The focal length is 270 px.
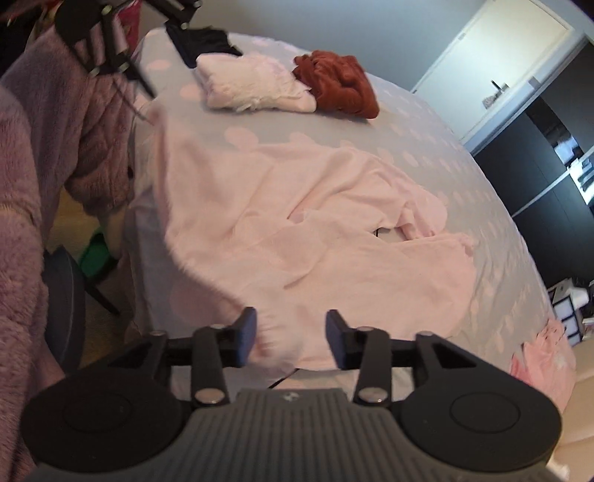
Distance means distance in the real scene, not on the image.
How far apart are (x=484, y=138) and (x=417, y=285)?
2.33 m

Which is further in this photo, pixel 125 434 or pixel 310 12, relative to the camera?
pixel 310 12

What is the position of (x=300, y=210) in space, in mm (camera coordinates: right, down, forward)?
(12, -63, 452)

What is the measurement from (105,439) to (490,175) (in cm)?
277.0

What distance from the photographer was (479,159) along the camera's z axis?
2.06 m

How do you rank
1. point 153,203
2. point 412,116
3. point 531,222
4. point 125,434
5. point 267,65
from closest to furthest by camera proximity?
1. point 125,434
2. point 153,203
3. point 267,65
4. point 412,116
5. point 531,222

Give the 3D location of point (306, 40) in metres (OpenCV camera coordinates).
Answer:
(0.100, -1.576, 1.670)

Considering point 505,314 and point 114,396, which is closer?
point 114,396

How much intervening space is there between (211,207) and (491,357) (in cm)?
70.7

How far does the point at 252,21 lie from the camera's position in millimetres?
1393

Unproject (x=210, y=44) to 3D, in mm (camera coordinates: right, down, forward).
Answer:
(-226, -560, 586)

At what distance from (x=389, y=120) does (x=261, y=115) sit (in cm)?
55.9

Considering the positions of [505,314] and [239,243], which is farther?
[505,314]

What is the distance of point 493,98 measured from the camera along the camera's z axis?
1.74 m

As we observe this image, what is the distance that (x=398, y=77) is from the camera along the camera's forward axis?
7.524 ft

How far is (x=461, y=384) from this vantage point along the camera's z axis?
0.05 meters

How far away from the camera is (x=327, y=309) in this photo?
1.255 ft

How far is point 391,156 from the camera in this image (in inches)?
28.30

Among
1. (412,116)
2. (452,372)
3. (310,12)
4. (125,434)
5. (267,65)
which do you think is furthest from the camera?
(310,12)

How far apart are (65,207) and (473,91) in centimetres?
308.2

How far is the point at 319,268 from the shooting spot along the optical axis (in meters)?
0.41

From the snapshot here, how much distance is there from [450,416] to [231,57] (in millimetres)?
685

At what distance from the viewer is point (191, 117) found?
44.2cm
